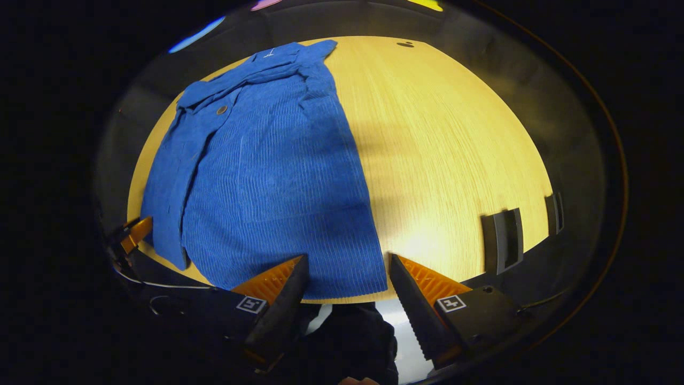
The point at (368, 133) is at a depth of 0.171 m.
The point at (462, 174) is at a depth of 0.153 m.
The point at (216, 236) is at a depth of 0.128 m.
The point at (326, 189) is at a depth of 0.146 m.
